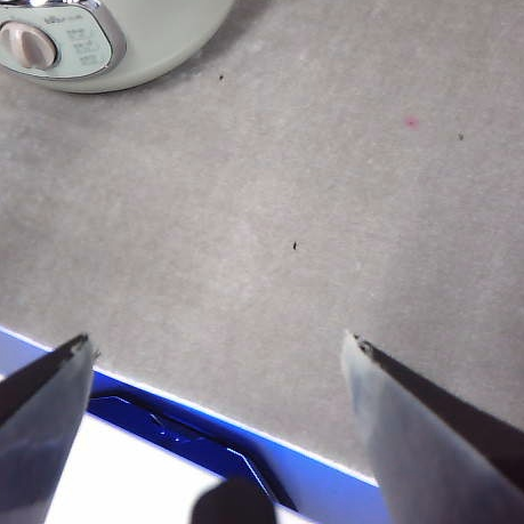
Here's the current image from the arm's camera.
Q1. How far does the round knob sit from the gripper fingertips? I need it in millimeters.
A1. Approx. 301 millimetres

